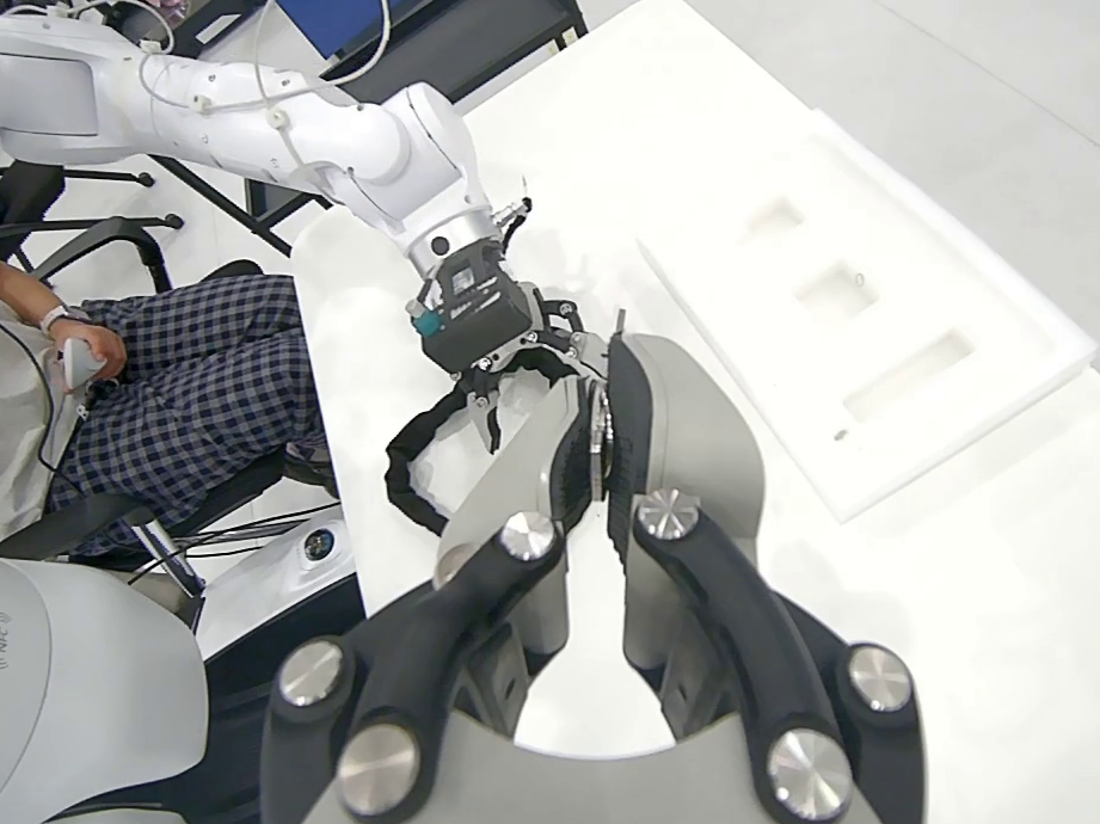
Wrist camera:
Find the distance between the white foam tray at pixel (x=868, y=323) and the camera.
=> The white foam tray at pixel (x=868, y=323) sits about 42.7 cm away.
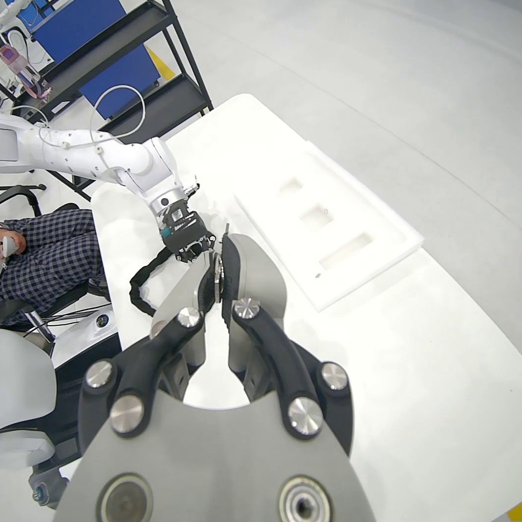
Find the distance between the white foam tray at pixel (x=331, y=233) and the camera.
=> The white foam tray at pixel (x=331, y=233) sits about 42.4 cm away.
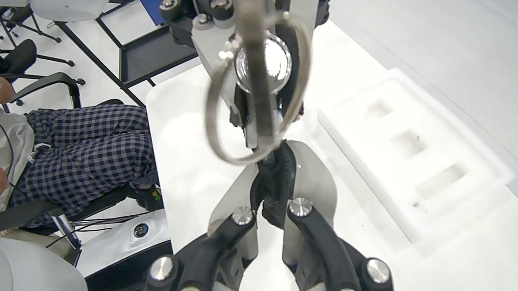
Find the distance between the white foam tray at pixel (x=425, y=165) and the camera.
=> The white foam tray at pixel (x=425, y=165) sits about 36.5 cm away.
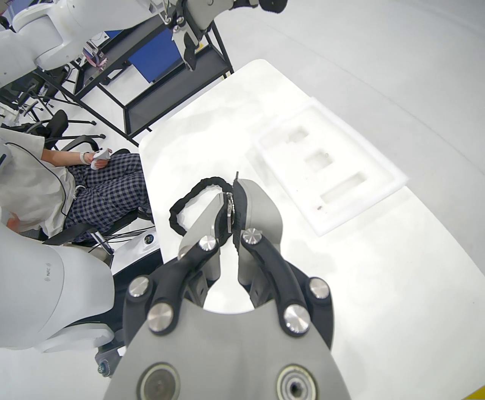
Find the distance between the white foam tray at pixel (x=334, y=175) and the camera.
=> The white foam tray at pixel (x=334, y=175) sits about 39.3 cm away.
